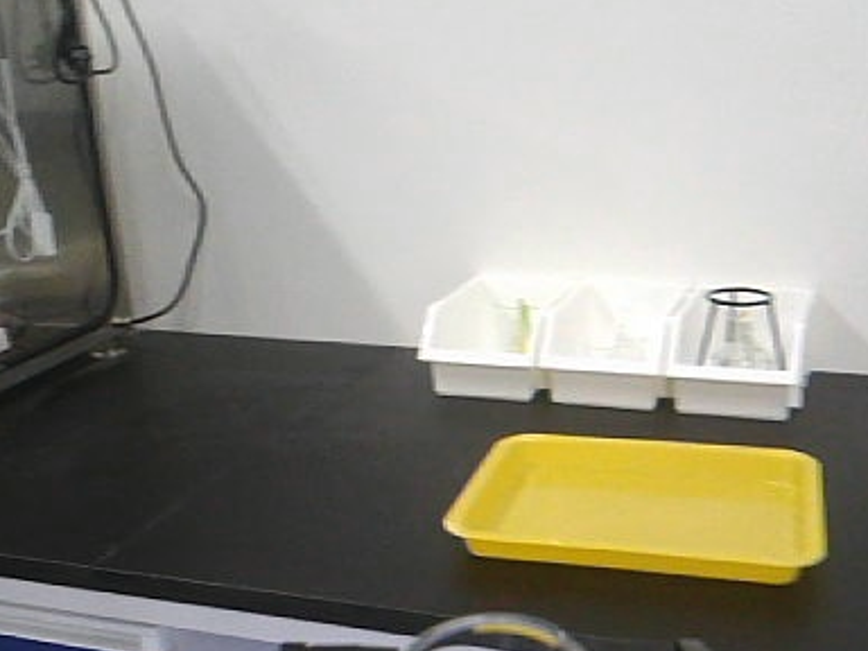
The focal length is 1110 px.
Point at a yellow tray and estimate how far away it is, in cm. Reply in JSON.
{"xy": [629, 505], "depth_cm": 112.2}
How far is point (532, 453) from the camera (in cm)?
121.3
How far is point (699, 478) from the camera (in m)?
1.164
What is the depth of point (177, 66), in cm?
166.7
